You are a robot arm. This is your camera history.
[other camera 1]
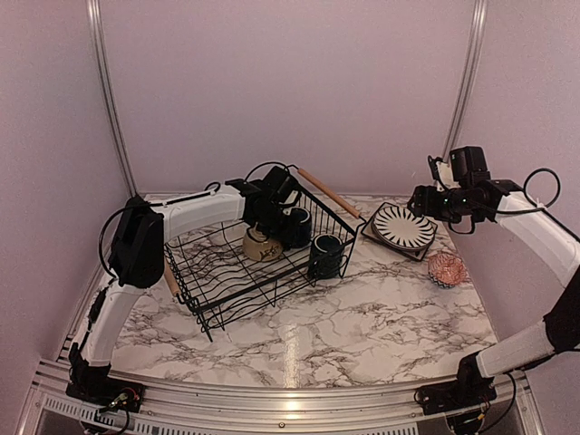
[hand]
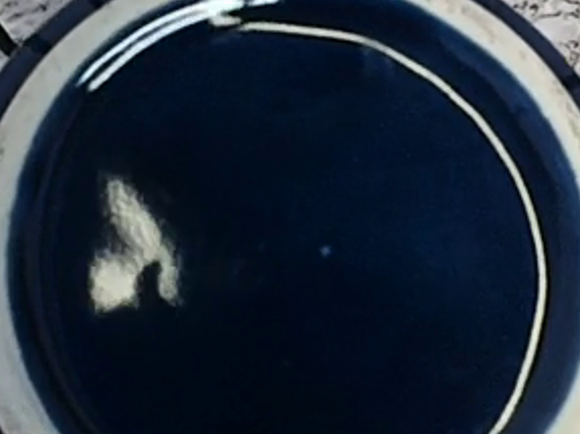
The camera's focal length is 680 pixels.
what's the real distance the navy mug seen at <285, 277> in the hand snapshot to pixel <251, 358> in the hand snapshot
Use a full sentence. The Euclidean distance from the navy mug seen at <285, 277> in the hand snapshot to pixel <251, 358> in the hand snapshot measures 1.0 centimetres.
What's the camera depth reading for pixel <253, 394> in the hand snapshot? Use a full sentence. Along the camera's viewing axis, pixel <253, 394> in the hand snapshot is 6.9 centimetres out.
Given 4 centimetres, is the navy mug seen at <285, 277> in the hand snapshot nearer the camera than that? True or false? false
